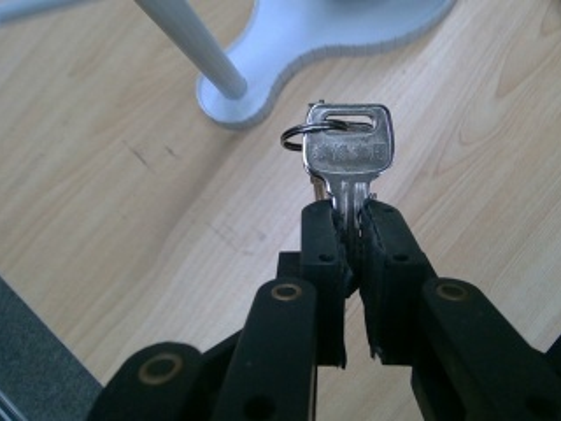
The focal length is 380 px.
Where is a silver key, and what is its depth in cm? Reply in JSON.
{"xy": [347, 155], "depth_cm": 9.9}
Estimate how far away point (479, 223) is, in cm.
26.3
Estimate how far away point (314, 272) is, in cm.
7.8
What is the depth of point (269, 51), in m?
0.285
